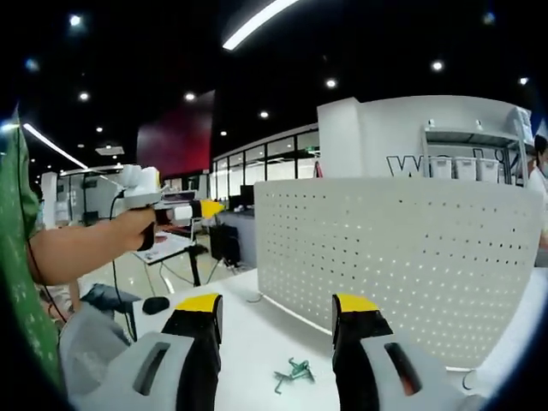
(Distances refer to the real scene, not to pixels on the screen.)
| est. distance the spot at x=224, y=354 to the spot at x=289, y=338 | 16.0 centimetres |
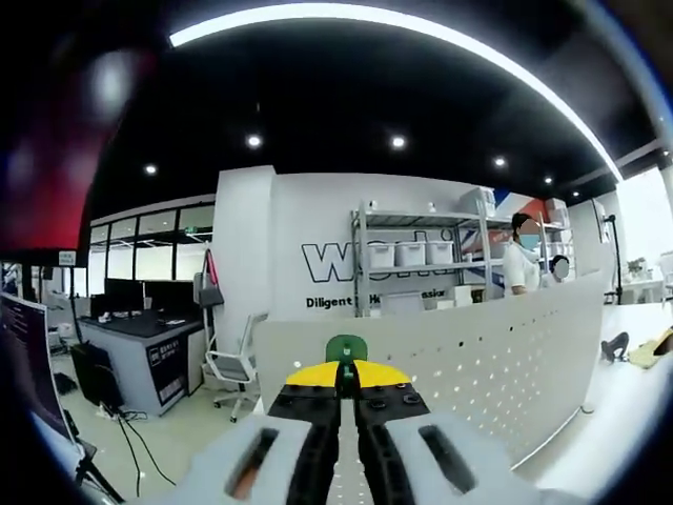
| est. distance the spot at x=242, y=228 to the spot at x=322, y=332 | 241.5 centimetres |
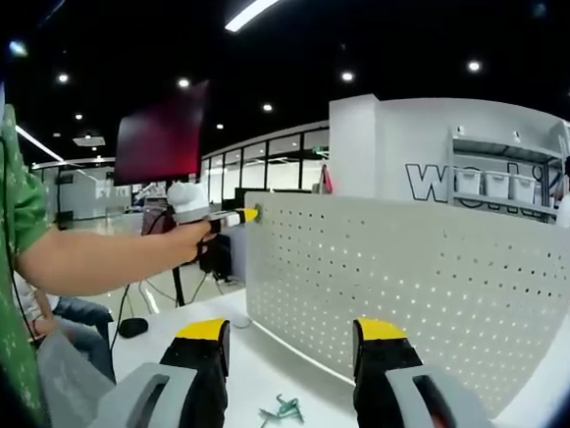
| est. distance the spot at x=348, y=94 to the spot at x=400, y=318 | 334.8 centimetres |
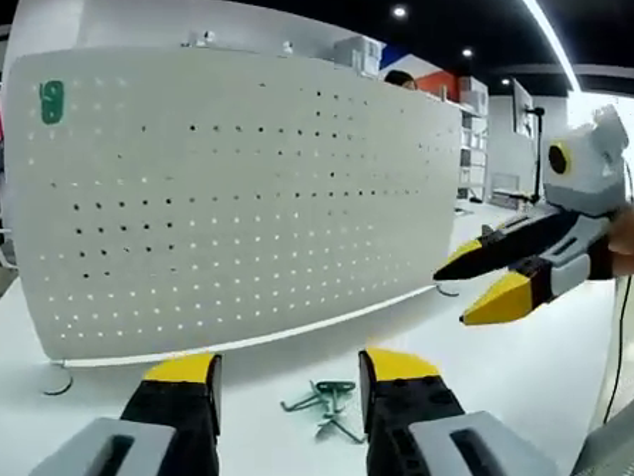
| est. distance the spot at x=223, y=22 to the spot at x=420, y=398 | 313.1 centimetres |
